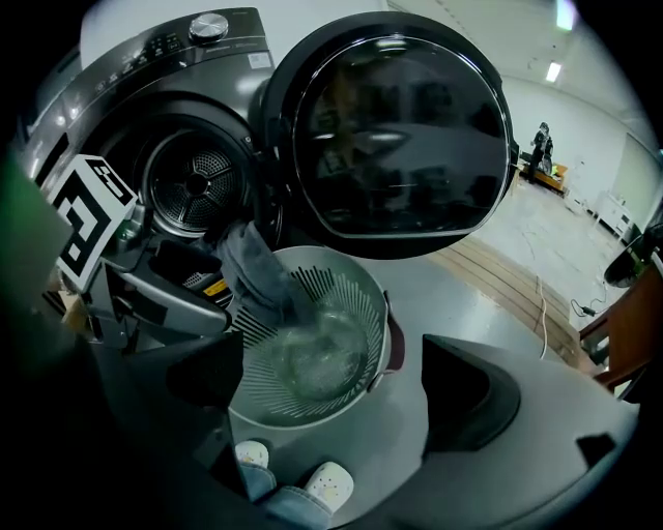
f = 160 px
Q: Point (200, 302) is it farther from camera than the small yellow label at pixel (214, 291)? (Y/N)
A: N
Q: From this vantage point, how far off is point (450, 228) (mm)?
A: From the lens, point (450, 228) is about 242 mm away.
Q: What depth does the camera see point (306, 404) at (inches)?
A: In camera coordinates, point (306, 404) has a depth of 12.8 in.
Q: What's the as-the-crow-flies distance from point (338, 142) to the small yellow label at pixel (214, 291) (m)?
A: The 3D distance between point (338, 142) and the small yellow label at pixel (214, 291) comes to 0.422 m.
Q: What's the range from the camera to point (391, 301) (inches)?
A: Relative to the camera, point (391, 301) sits at a depth of 20.7 in.
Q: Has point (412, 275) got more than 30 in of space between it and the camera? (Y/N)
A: N
